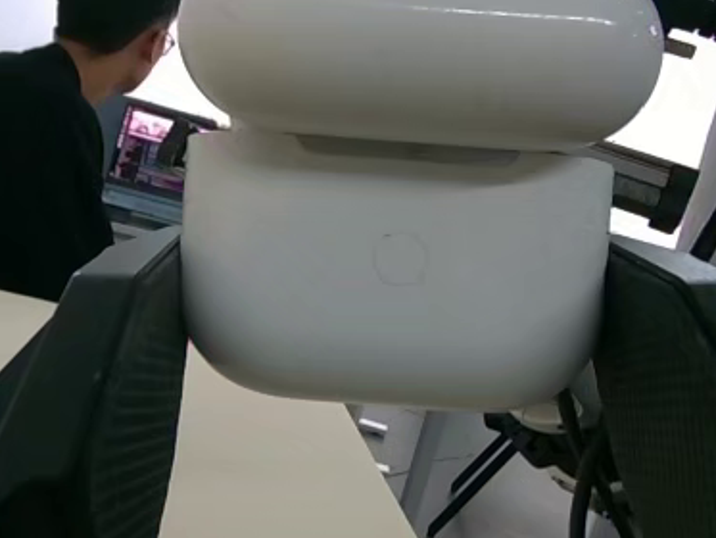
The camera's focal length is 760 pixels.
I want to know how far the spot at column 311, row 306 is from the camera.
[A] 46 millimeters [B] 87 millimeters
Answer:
[B] 87 millimeters
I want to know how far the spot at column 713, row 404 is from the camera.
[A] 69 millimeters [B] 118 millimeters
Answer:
[A] 69 millimeters
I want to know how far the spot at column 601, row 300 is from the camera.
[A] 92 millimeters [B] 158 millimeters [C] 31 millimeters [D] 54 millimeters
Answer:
[A] 92 millimeters
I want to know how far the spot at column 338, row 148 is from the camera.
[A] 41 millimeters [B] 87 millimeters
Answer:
[B] 87 millimeters
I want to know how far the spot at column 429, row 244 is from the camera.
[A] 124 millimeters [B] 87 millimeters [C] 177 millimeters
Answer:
[B] 87 millimeters
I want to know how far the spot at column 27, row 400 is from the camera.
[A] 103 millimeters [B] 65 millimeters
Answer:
[B] 65 millimeters
